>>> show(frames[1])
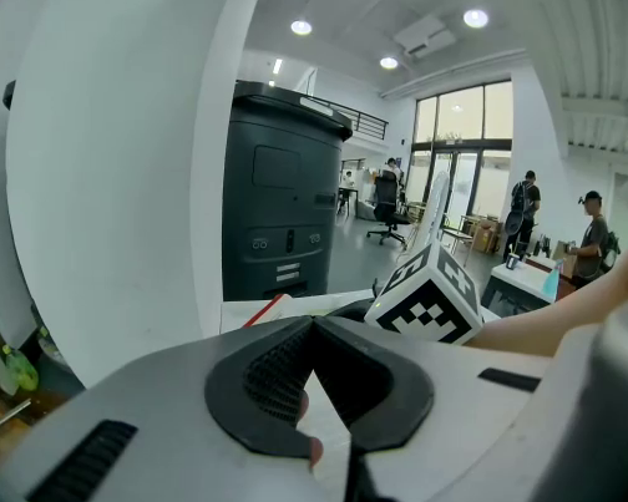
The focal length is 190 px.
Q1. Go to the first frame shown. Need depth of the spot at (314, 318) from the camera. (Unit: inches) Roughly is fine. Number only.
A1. 4

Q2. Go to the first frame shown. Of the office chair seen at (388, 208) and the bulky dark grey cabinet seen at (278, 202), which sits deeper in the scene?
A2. office chair

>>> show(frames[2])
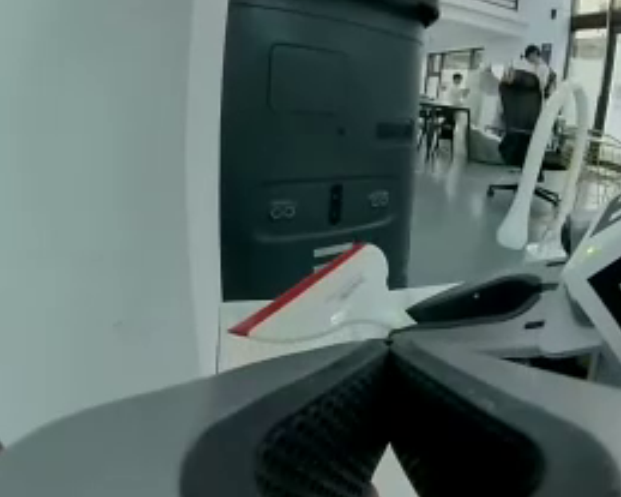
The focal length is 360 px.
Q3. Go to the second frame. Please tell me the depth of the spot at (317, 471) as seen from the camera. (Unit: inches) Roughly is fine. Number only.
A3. 3

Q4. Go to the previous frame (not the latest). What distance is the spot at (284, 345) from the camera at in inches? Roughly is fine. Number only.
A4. 3

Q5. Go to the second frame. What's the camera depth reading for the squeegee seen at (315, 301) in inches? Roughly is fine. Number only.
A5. 9

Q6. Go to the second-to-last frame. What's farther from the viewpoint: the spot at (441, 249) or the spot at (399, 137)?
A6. spot at (399, 137)

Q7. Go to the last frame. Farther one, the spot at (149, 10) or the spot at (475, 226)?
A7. spot at (475, 226)

